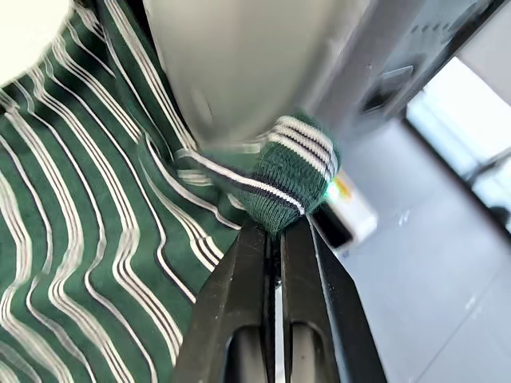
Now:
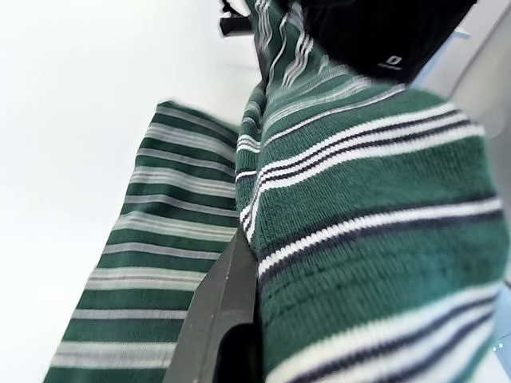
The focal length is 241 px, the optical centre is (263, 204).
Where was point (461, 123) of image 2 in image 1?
moved
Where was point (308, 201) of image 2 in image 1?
moved
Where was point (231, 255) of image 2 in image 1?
moved
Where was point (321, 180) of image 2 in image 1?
moved
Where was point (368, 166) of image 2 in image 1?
moved
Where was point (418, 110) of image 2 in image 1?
moved
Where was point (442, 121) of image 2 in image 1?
moved
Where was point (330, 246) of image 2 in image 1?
moved
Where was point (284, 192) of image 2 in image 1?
moved
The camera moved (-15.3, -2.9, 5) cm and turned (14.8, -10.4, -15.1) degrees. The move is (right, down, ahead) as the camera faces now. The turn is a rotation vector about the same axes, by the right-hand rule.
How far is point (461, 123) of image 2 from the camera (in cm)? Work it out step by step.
In image 1: it moved, so can't triangulate
Depth ~ 6.1 cm
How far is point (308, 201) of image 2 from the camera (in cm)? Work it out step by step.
In image 1: it moved, so can't triangulate
Depth ~ 6.4 cm
